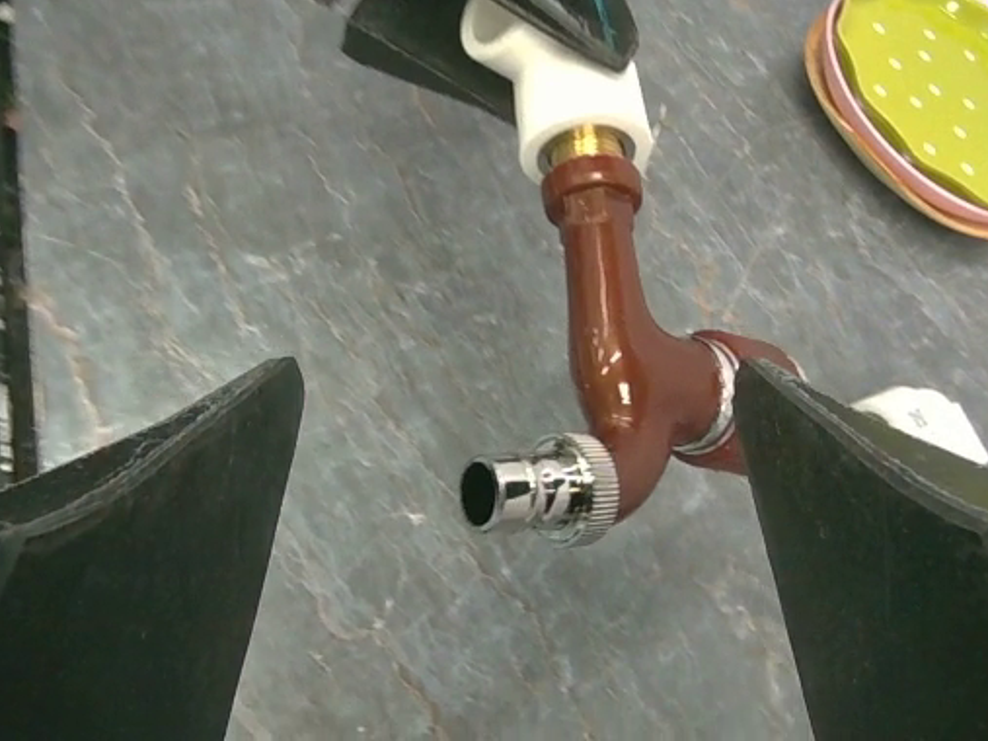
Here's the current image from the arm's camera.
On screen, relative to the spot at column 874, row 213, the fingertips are lower.
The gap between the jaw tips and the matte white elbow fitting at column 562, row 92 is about 9 cm.
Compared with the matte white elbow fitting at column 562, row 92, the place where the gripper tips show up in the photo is lower.
